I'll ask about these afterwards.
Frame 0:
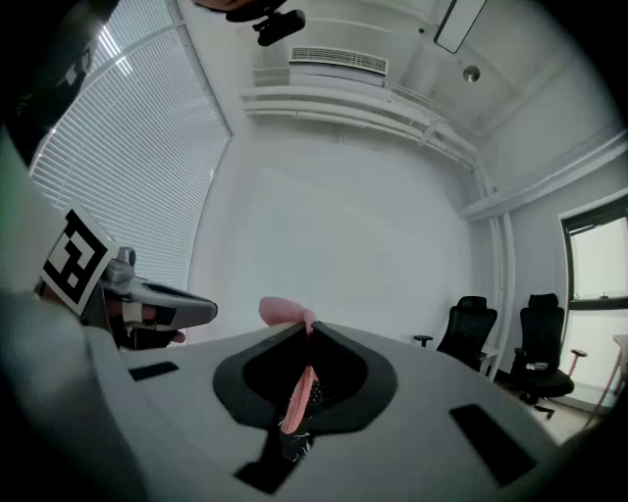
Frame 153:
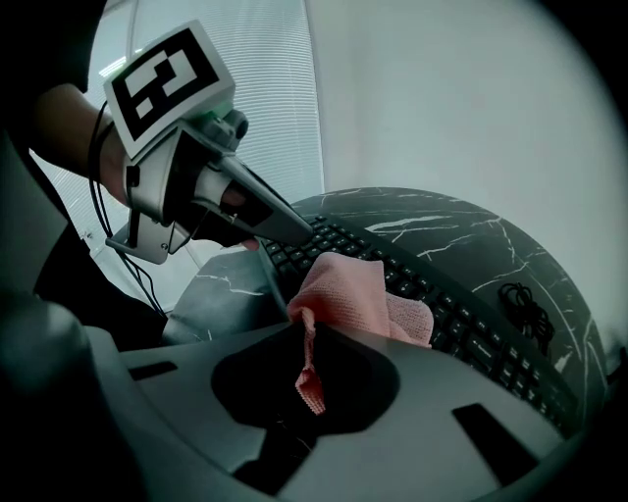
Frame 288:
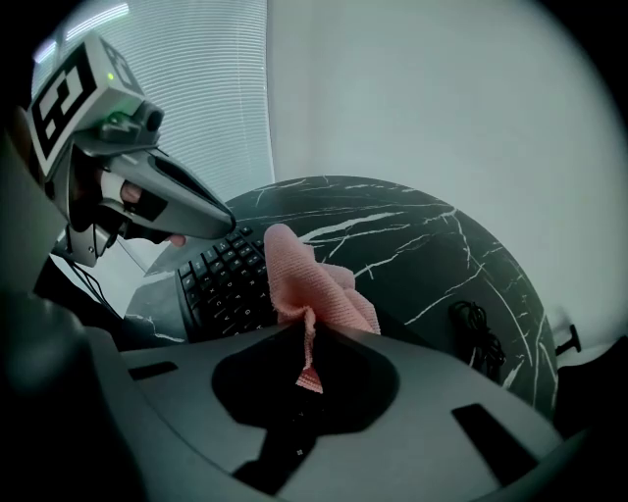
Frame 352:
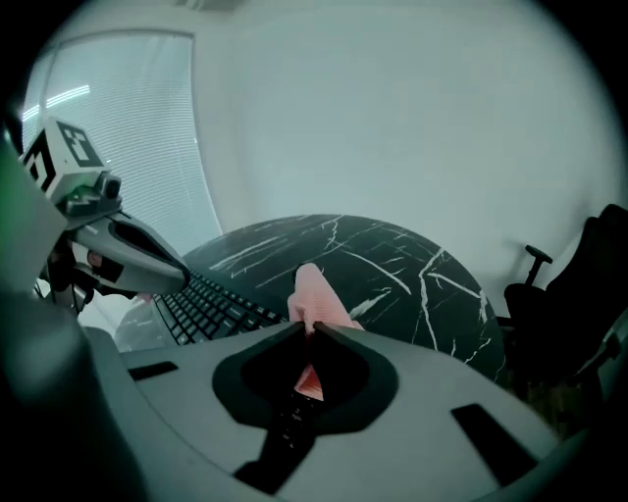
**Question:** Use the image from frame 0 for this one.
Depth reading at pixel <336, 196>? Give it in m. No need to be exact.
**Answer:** 1.4

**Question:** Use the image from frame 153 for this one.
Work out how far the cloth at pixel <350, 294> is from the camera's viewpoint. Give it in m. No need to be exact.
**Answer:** 0.1

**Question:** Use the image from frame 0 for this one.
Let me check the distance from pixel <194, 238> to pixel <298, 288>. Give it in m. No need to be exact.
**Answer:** 0.9

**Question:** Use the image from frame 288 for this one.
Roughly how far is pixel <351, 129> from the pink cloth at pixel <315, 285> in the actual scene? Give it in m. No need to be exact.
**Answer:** 0.9

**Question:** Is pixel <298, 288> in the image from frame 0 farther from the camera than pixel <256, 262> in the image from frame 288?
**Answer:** Yep.

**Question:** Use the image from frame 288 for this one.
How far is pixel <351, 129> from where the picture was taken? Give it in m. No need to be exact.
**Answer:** 0.7

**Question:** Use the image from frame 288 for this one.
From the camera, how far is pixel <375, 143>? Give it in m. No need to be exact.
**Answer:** 0.6

